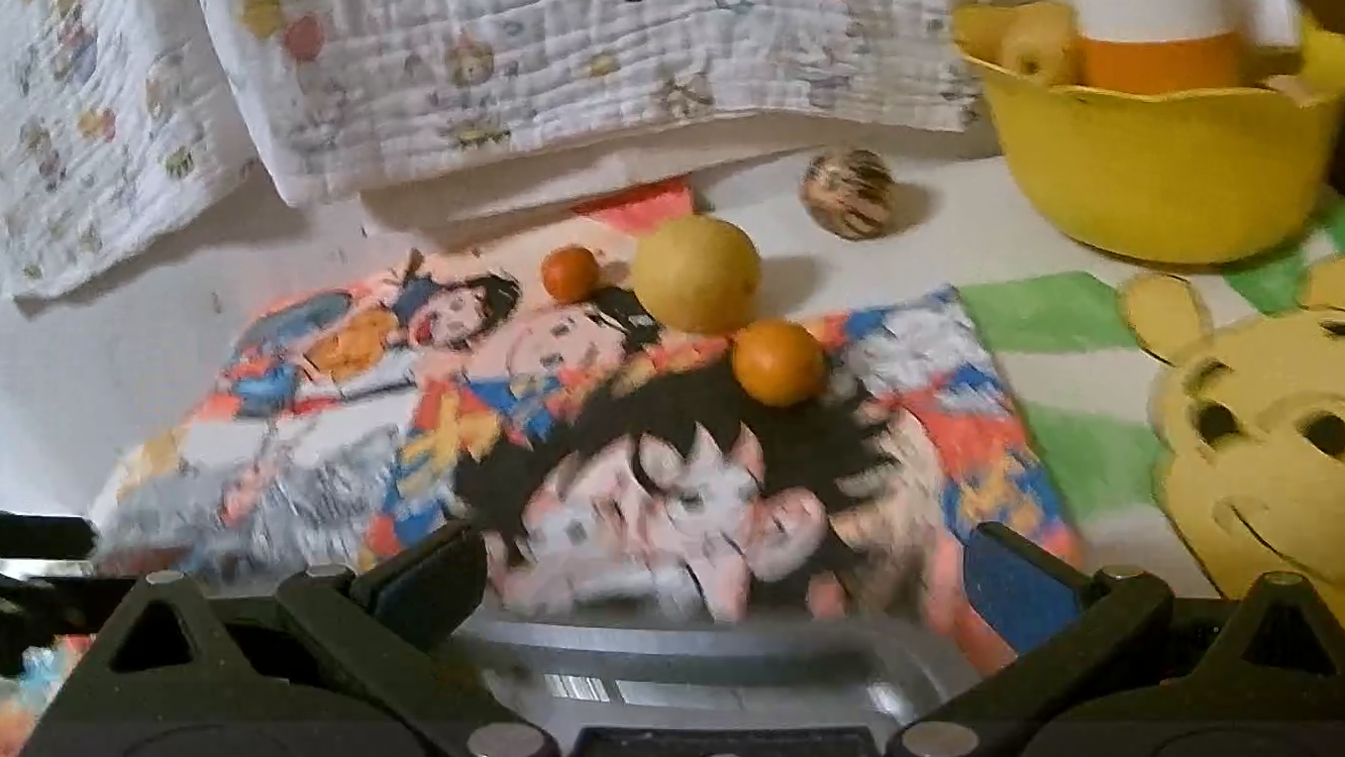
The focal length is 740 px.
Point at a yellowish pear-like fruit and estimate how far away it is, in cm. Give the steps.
Location: (696, 269)
Edges: (633, 262), (757, 286)
Size in pixels = √((757 − 633)² + (286 − 262)²) = 126 px
Real size ≈ 6.0 cm
Depth = focal length × real size / size in pixels = 740 × 6.0 / 126 = 35.2 cm
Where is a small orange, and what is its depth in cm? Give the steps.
Location: (778, 362)
Edges: (731, 364), (825, 364)
Size in pixels = 825 − 731 = 94 px
Real size ≈ 3.6 cm
Depth = focal length × real size / size in pixels = 740 × 3.6 / 94 = 28.3 cm
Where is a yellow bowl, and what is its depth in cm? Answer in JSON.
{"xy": [1181, 178], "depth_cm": 25.1}
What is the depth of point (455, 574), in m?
0.110
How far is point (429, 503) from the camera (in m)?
0.295
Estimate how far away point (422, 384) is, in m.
0.378
